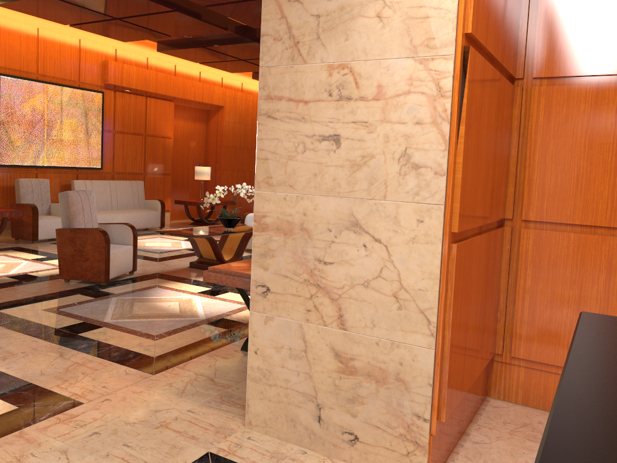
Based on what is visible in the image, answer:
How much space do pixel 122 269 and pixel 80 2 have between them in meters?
3.47

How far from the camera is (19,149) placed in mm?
8691

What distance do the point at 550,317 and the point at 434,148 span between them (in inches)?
57.8

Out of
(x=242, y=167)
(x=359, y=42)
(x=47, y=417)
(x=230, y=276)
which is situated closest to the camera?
(x=359, y=42)

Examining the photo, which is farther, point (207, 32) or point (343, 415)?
point (207, 32)

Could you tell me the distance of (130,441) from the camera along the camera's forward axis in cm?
259

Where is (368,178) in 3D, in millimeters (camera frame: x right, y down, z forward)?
(262, -232, 2337)

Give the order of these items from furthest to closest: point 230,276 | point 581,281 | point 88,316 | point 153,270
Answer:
point 153,270 → point 88,316 → point 230,276 → point 581,281

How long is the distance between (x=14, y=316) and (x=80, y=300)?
26.1 inches

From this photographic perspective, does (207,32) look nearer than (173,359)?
No

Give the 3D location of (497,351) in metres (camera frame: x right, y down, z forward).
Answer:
(1.11, 0.70, 3.22)

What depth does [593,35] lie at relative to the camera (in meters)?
2.84

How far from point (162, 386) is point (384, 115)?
2070 mm

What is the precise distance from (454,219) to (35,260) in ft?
20.4

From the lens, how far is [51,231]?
841 cm

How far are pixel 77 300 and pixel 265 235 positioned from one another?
10.4 ft

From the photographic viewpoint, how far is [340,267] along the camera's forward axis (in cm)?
244

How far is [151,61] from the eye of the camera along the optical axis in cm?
1094

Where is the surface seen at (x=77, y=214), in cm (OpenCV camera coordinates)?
(-249, -19, 583)

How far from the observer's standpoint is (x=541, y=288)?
121 inches

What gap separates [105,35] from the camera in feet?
27.6

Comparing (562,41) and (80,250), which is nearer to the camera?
(562,41)

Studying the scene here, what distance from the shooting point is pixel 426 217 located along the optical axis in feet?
7.30
